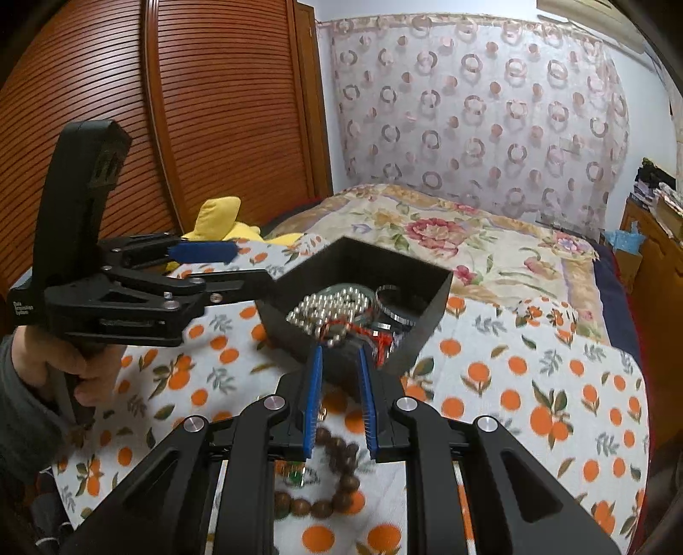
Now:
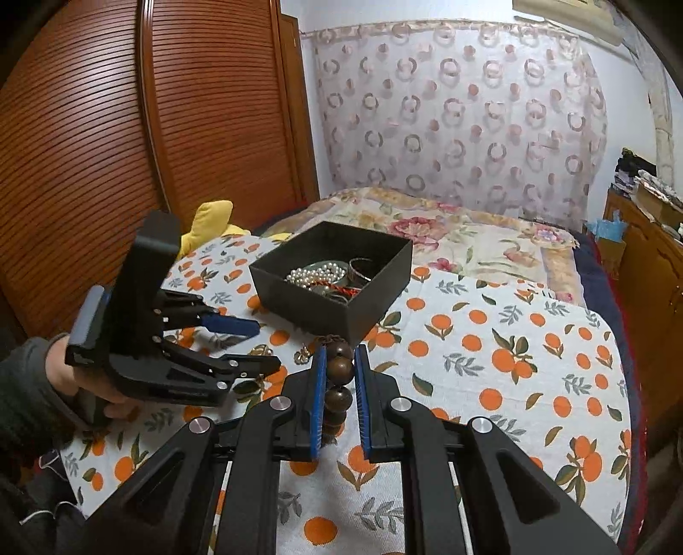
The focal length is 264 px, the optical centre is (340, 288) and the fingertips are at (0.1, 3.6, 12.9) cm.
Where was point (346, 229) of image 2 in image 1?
[372, 250]
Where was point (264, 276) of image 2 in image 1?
[272, 310]
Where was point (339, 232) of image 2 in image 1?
[363, 252]
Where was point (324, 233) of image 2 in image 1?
[345, 252]
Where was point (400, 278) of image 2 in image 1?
[435, 315]
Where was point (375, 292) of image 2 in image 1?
[409, 340]
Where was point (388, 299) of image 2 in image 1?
[420, 341]
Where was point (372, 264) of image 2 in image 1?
[401, 296]
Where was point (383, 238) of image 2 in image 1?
[414, 264]
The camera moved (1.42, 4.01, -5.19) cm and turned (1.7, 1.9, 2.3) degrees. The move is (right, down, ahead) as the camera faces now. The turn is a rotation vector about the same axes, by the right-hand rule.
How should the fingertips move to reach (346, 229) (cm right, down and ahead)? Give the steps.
Same point in image 1: (372, 250)
Lens distortion: small
Without the rotation = (372, 250) rotated by (-1.7, -1.9, -2.3) degrees = (362, 257)
Disparity in y = 257 - 229 = 28 px
Pixels from centre = 257 - 288 = -31 px
Depth = (focal length · move down - pixels from centre · move ahead) / disparity = (264 · 4.01 - (-31) · (-5.19)) / 28 = (1058.64 - 160.89) / 28 = 897.75 / 28 = 32.1 cm
Right of the camera = (x - centre x) · depth / focal length = (346 - 340) · 32.1 / 264 = 0.7 cm
Down from the camera = (y - centre y) · depth / focal length = (229 - 288) · 32.1 / 264 = -7.2 cm
Offset = (right, down, depth) - fingertips = (0.7, -7.2, 32.1) - (0.1, 3.6, 12.9) = (0.6, -10.8, 19.2) cm
Would the fingertips close on that exact spot? no
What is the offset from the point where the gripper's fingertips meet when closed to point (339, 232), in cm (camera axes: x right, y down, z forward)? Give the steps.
Same point in image 1: (363, 252)
Lens distortion: small
Without the rotation = (363, 252) rotated by (-1.7, -1.9, -2.3) degrees = (353, 259)
Disparity in y = 259 - 232 = 27 px
Pixels from centre = 259 - 288 = -29 px
Depth = (focal length · move down - pixels from centre · move ahead) / disparity = (264 · 4.01 - (-29) · (-5.19)) / 27 = (1058.64 - 150.51) / 27 = 908.13 / 27 = 33.6 cm
Right of the camera ≈ -0.1 cm
Down from the camera ≈ -7.3 cm
Offset = (right, down, depth) - fingertips = (-0.1, -7.3, 33.6) - (0.1, 3.6, 12.9) = (-0.2, -10.9, 20.7) cm
Would the fingertips close on that exact spot? no
